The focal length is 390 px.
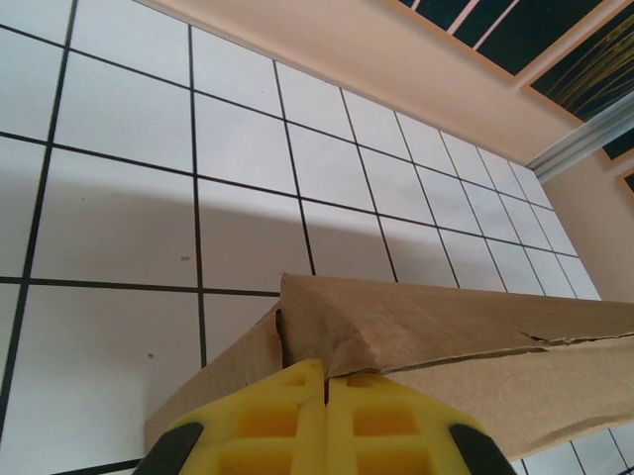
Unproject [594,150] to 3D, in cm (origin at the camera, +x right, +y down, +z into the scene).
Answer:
(54.8, -17.4, 75.9)

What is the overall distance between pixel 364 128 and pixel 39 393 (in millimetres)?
426

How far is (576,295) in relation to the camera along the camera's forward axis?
2.018ft

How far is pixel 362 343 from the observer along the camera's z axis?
3.48 inches

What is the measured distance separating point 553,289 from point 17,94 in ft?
2.18

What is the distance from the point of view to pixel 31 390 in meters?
0.20

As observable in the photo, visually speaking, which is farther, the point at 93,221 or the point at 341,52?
the point at 341,52

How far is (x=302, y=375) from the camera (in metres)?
0.08

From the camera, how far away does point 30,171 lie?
247 millimetres

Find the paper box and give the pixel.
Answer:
[446, 327]

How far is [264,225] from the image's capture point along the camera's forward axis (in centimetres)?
33.2

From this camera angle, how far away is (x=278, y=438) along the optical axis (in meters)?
0.06

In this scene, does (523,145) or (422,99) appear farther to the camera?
(523,145)

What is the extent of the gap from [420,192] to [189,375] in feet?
1.20

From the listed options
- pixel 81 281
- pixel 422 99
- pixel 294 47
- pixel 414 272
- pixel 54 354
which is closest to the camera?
pixel 54 354

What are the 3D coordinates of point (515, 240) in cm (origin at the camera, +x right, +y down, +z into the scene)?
(30.1, 0.2, 58.6)

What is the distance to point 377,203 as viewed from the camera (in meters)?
0.44

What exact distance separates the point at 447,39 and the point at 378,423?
57.4 centimetres
